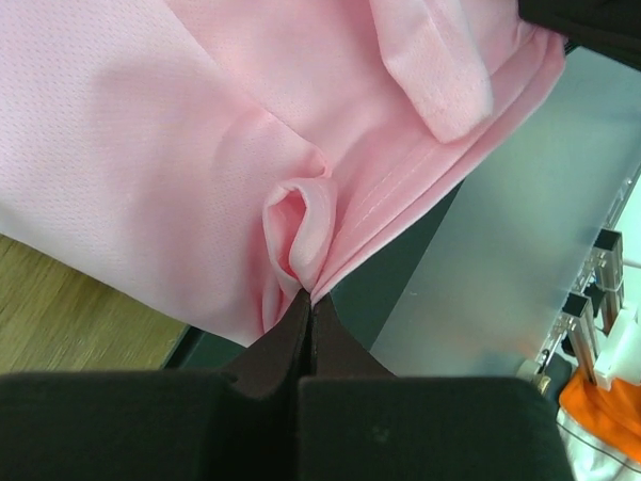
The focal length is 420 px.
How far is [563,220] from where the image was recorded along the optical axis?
47.3 centimetres

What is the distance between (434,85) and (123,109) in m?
0.097

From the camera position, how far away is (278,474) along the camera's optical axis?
2.51 inches

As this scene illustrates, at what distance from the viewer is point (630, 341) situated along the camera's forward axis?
77.8cm

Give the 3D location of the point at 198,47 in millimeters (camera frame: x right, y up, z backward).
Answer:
(-37, 59, -129)

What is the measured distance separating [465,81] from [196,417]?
133mm

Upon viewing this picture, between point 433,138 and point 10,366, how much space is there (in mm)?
164

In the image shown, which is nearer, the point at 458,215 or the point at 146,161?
the point at 146,161

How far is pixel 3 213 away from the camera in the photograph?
11.4 centimetres

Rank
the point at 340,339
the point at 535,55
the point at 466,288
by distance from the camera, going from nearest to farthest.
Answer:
1. the point at 340,339
2. the point at 535,55
3. the point at 466,288

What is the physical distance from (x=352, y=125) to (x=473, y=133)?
0.146ft

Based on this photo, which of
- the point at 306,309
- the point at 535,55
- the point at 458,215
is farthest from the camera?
the point at 458,215

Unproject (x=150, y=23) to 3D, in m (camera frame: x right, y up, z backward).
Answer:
(-0.048, 0.061, -0.119)

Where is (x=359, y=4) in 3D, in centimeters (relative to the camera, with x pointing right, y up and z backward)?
(1.4, 8.3, -14.6)

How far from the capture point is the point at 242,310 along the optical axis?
163 mm

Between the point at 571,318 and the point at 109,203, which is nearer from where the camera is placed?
the point at 109,203

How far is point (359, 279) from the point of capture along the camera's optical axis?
0.820ft

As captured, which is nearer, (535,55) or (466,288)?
(535,55)

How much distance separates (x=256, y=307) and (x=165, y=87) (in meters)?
0.084

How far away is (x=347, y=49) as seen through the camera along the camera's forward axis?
0.501 feet

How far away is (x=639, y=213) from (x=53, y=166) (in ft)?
4.324

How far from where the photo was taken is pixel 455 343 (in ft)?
1.204

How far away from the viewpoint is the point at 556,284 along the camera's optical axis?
525mm
